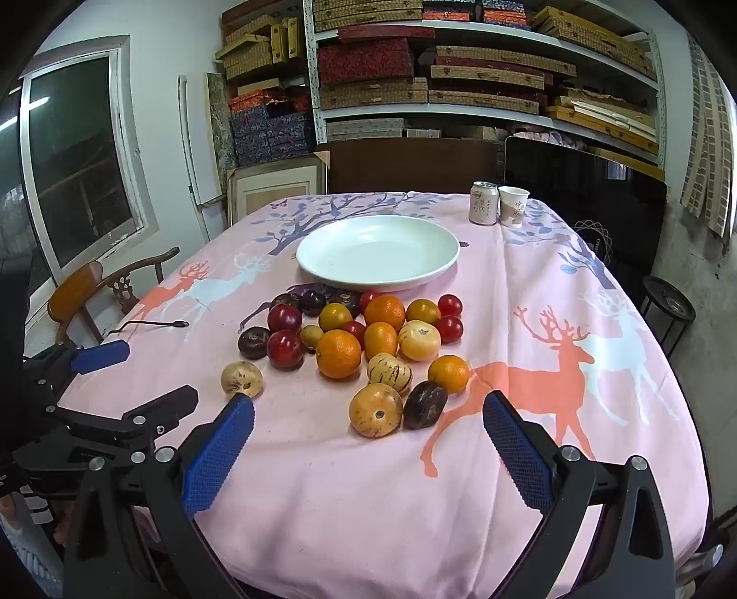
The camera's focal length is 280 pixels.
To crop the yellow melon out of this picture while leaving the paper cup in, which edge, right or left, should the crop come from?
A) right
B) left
B) left
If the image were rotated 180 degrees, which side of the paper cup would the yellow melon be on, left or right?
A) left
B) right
B) right
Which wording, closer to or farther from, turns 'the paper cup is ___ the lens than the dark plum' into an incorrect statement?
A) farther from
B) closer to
B) closer to
